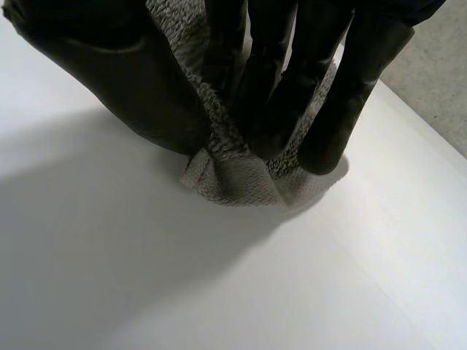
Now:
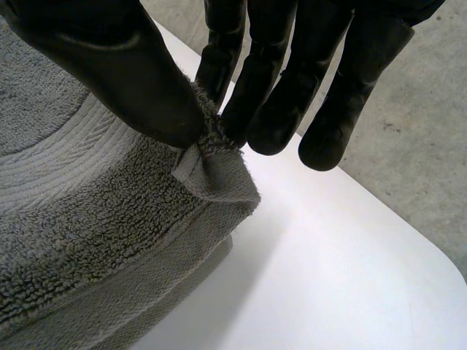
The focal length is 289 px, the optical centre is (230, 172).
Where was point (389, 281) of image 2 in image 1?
out of view
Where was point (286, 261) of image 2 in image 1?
[417, 176]
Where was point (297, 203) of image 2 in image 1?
[409, 142]
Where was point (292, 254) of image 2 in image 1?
[419, 174]
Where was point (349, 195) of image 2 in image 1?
[441, 146]
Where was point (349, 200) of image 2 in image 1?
[442, 150]
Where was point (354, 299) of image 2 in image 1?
[465, 214]
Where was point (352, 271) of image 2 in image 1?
[459, 197]
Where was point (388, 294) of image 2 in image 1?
out of view
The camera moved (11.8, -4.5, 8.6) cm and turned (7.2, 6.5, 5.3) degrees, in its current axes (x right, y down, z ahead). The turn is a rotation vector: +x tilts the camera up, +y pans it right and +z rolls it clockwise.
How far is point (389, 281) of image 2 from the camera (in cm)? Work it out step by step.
Same point in image 1: out of view, so can't triangulate
Depth ≈ 30.4 cm
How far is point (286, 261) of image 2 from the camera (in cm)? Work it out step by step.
Same point in image 1: (417, 176)
Lens distortion: small
Corrected for the turn = (417, 176) rotated by (-7.2, -6.5, -5.3) degrees = (376, 196)
Parallax in x = 376 - 286 = 90 px
Pixels from centre = 376 - 230 = 146 px
Depth = (focal length × move right - pixels from centre × move ahead) / parallax = (289 × 11.8 - 146 × 8.6) / 90 = (3410.2 - 1255.6) / 90 = 2154.6 / 90 = 23.9 cm
